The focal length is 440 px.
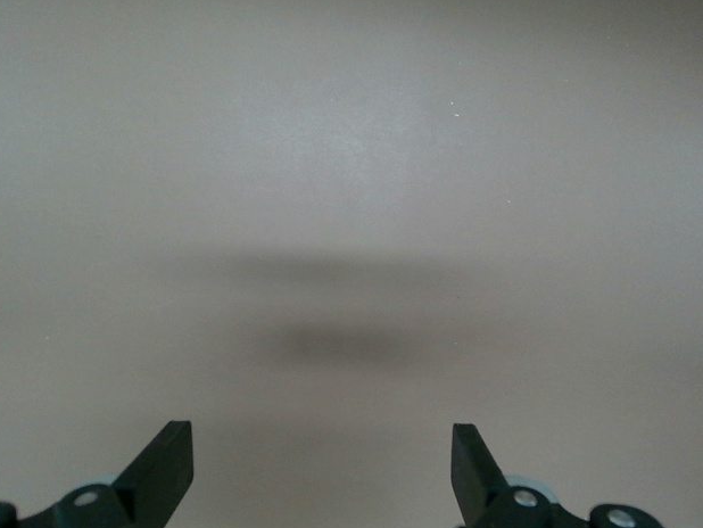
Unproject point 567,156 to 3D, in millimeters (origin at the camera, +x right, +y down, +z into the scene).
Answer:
(219, -109, 446)

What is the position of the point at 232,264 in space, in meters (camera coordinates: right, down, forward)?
(-0.124, 0.001, 0.459)

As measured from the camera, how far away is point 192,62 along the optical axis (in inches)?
16.94

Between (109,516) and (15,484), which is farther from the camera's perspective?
(15,484)

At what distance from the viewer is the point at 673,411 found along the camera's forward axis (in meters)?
0.49

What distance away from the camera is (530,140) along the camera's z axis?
0.44 m

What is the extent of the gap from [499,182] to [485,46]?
0.13 meters

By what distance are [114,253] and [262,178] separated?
6.82 inches

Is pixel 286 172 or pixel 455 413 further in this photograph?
pixel 455 413

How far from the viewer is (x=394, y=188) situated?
1.479 ft

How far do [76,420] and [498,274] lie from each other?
48.7cm

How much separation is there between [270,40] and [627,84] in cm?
35.7

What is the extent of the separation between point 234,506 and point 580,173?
52.5 cm

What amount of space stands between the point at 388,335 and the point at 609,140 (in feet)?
0.99

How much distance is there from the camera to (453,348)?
0.48 meters

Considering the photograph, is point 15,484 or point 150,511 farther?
point 15,484

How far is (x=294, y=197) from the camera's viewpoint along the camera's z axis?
0.45 m

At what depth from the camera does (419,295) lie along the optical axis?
468 mm

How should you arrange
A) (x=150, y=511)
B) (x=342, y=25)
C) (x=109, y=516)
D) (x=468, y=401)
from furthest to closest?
1. (x=468, y=401)
2. (x=342, y=25)
3. (x=150, y=511)
4. (x=109, y=516)

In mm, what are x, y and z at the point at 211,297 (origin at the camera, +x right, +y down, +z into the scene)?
(-148, 35, 464)

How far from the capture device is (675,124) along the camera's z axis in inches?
17.51

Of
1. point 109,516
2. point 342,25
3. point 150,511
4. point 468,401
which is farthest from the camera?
point 468,401

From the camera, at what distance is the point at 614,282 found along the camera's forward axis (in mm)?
467
